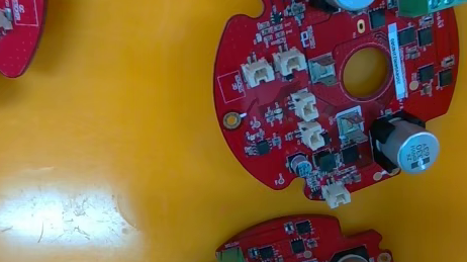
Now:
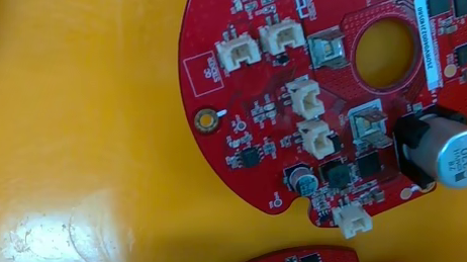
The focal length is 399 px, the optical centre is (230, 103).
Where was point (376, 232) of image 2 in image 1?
[353, 204]
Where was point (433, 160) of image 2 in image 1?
[396, 152]
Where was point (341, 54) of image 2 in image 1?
[332, 73]
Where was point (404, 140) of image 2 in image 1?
[377, 136]
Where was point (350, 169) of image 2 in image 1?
[336, 157]
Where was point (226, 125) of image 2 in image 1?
[246, 124]
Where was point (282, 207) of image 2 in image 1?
[284, 185]
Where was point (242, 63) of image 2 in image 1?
[260, 81]
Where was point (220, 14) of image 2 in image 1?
[246, 44]
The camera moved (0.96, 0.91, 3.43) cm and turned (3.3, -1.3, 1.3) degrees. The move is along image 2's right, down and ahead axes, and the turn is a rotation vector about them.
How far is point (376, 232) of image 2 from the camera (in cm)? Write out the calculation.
Same point in image 1: (353, 204)
Lens distortion: small
With the camera's turn undone = (353, 204) rotated by (-3.3, 1.3, -1.3) degrees = (368, 227)
Parallax in x = 368 - 376 = -8 px, too small to triangulate
Depth by eye ≈ 12.8 cm
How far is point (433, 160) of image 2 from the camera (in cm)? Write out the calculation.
Same point in image 1: (396, 152)
Lens distortion: small
With the camera's turn undone = (396, 152) rotated by (-3.3, 1.3, -1.3) degrees = (410, 172)
Parallax in x = 410 - 433 = -23 px
Pixels from centre = 410 - 230 = 180 px
Depth = (focal length * move right - pixels from centre * move ahead) / parallax = (399 * 0.96 - 180 * 3.43) / (-23) = (383.04 - 617.4) / (-23) = -234.36 / (-23) = 10.2 cm
